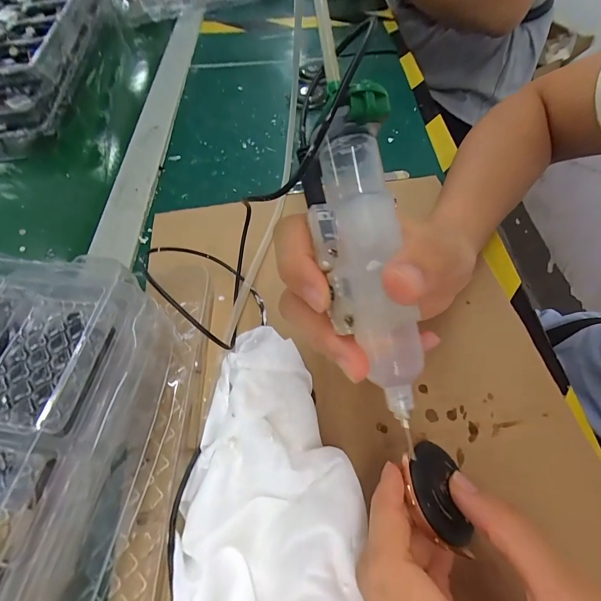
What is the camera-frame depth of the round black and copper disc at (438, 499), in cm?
15.7
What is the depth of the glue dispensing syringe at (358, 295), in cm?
13.2
